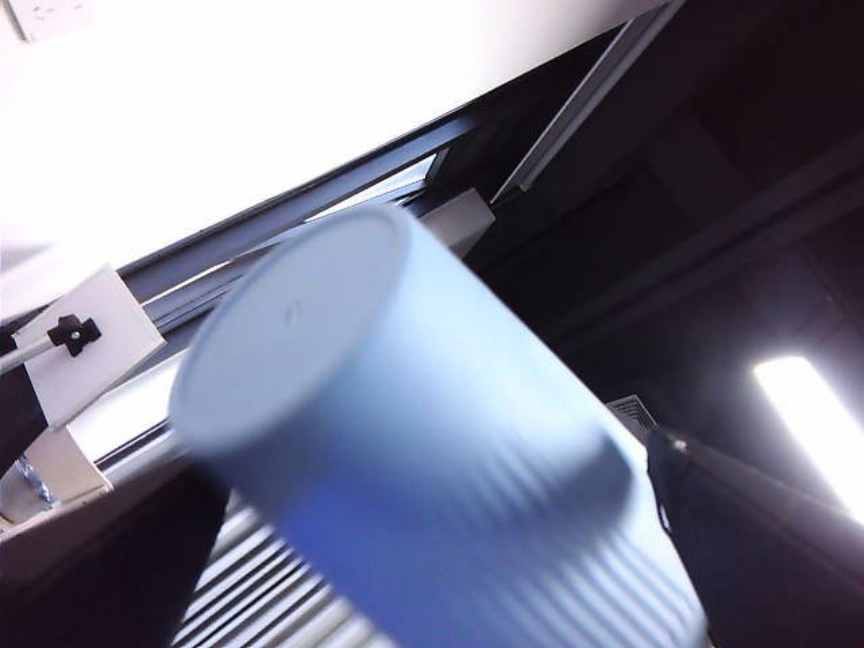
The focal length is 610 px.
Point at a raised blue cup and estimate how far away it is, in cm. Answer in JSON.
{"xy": [404, 434], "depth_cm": 10.3}
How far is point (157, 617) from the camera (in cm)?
9.3
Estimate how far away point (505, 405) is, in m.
0.110
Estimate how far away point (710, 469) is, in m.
0.106
